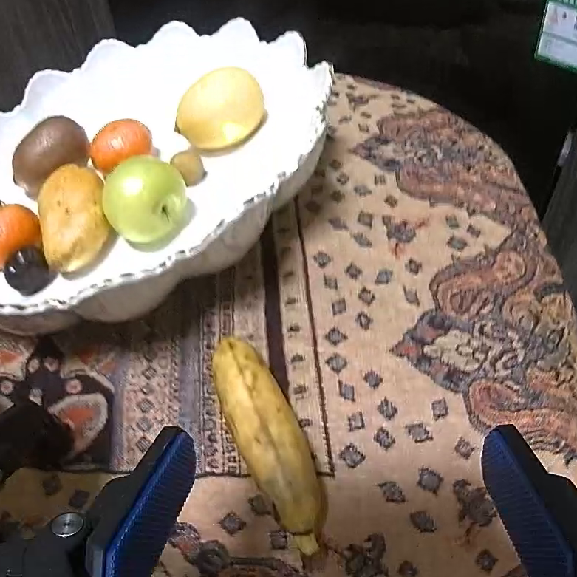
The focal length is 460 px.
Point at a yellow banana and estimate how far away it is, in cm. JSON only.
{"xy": [255, 407], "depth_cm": 17.0}
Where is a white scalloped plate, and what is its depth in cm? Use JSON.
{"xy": [123, 80], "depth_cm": 31.3}
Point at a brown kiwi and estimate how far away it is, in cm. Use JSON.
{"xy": [57, 144], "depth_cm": 25.7}
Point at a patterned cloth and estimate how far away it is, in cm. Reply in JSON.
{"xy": [406, 304], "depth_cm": 22.8}
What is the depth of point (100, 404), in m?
0.200
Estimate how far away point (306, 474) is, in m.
0.157
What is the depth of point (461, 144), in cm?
30.7
